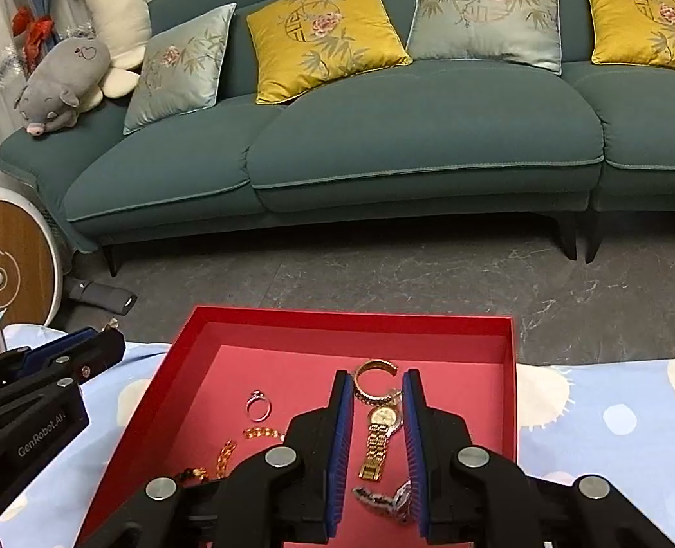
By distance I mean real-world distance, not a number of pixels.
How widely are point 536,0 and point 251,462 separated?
43.57 inches

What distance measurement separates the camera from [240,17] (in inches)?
42.49

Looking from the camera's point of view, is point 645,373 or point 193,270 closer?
point 645,373

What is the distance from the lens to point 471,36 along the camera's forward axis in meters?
0.824

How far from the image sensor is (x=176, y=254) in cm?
126.1

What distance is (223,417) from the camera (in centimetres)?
27.3

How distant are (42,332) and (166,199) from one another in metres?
0.490

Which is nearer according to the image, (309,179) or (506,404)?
(506,404)

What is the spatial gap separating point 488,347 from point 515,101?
595 mm

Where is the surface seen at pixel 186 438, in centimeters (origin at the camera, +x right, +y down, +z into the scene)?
(-11.6, 12.2, 26.4)

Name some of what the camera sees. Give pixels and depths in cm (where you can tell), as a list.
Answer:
- hoop earring (374, 379)
- red tray (312, 322): 27.5 cm

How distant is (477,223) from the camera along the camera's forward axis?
0.987 metres

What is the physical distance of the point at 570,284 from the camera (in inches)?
29.76

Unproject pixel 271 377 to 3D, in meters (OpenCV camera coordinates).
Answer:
(-0.051, 0.078, 0.292)

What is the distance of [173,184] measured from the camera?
83.9cm

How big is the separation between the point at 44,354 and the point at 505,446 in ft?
0.799

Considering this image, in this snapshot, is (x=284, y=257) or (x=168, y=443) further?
(x=284, y=257)

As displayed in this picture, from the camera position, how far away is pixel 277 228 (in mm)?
1205
